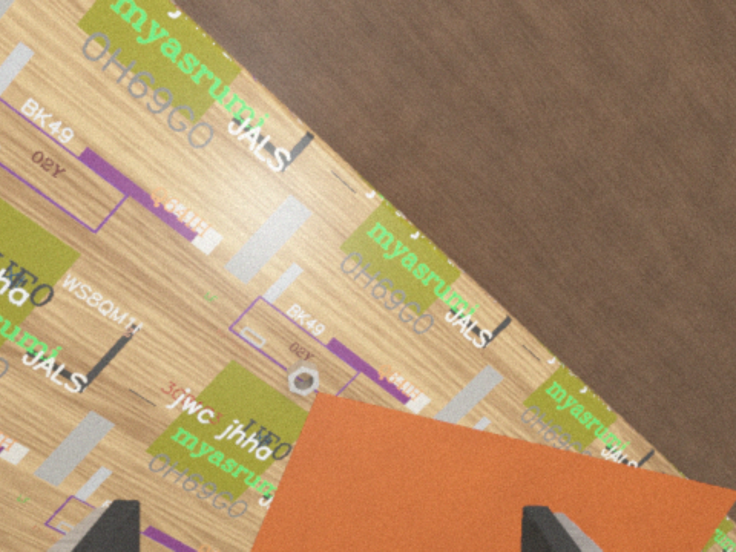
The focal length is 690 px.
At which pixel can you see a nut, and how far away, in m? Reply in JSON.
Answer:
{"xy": [302, 385], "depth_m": 0.376}

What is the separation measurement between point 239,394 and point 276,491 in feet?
0.230

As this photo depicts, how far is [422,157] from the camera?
39.46 inches

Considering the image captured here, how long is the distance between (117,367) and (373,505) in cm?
17.7

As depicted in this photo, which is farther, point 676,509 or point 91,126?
point 676,509

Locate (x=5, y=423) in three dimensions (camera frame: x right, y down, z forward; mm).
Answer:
(-186, 76, 352)

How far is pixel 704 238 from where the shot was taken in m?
1.165

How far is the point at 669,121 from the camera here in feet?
3.497

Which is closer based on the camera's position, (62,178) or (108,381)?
(62,178)

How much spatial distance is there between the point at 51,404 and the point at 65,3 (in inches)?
7.68

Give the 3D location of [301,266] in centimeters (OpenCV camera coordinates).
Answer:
(-3.4, -0.5, 35.3)

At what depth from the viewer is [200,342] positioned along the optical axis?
35.8 cm

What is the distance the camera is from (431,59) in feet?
3.117

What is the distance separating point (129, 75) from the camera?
301mm

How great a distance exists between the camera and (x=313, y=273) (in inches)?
14.03

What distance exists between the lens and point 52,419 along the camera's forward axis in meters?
0.357

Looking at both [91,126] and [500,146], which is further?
[500,146]

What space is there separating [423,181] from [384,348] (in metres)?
0.663
